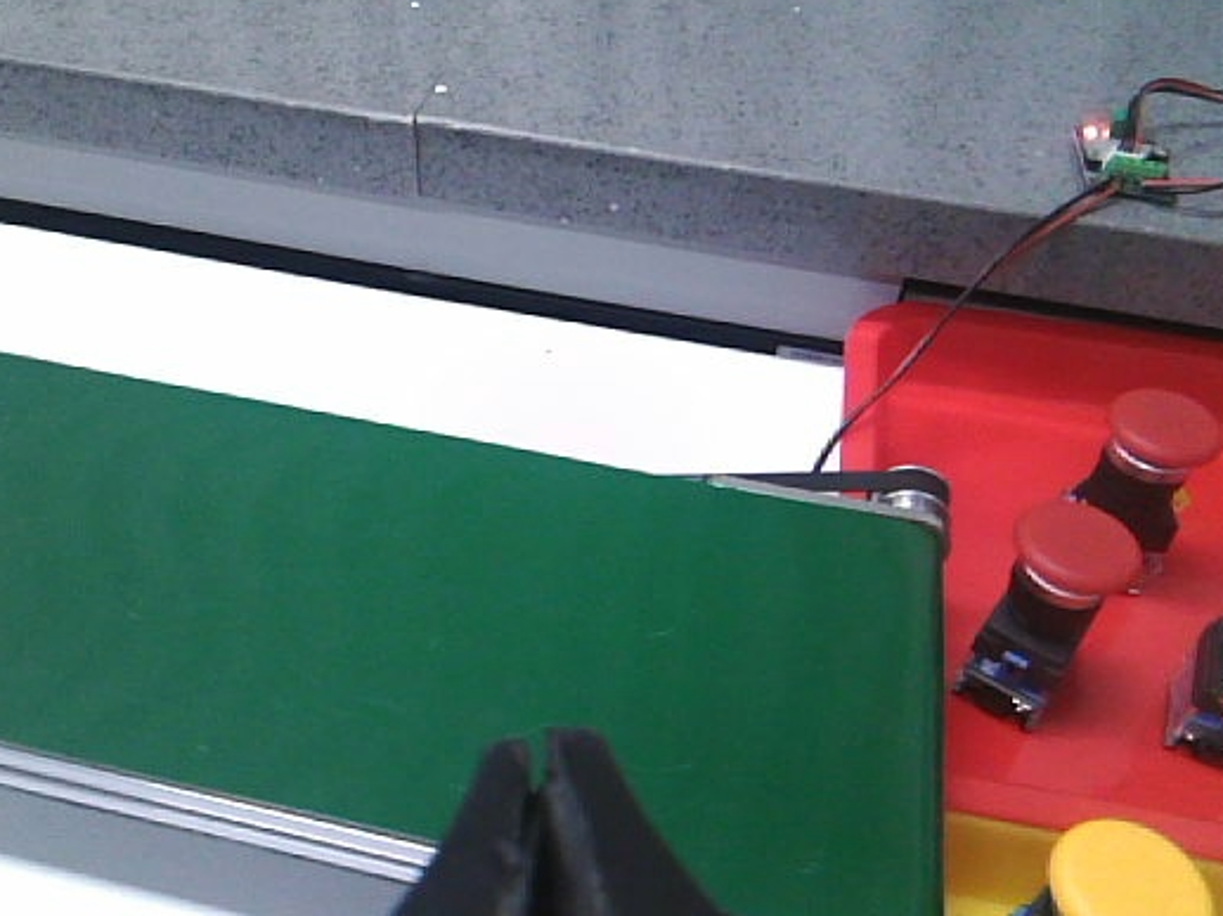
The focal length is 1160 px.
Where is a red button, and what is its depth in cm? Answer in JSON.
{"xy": [1162, 429], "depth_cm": 39.9}
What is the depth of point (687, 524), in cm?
37.6
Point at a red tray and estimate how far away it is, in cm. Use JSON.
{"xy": [1004, 405], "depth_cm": 51.9}
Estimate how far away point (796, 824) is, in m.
0.30
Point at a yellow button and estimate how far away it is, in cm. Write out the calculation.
Pixel: (1131, 893)
Edge pixels: (1051, 894), (1209, 894)
Size in pixels = 1209 − 1051 = 158 px
Physical size ≈ 3.7 cm
Depth = focal length × physical size / size in pixels = 1160 × 3.7 / 158 = 27.2 cm
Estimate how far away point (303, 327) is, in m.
0.56
